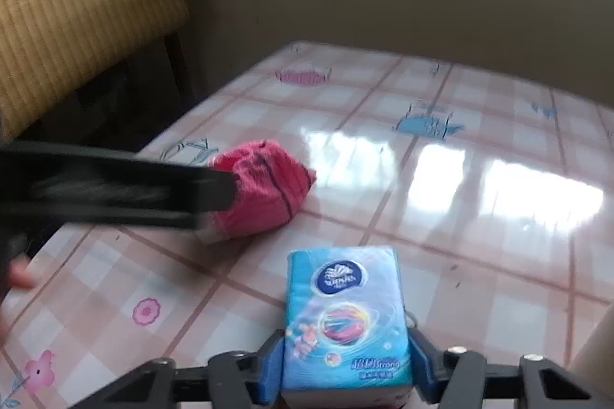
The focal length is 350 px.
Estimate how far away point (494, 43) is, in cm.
71.6
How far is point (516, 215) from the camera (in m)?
0.201
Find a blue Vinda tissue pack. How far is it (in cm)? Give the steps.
Pixel: (347, 335)
Opposite edges: (286, 329), (406, 325)
Apparent size = sqrt((406 - 286)^2 + (329 - 325)^2) = 120 px
Real size ≈ 4.2 cm
Depth = focal length * real size / apparent size = 350 * 4.2 / 120 = 12.2 cm
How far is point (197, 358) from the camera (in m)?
0.150
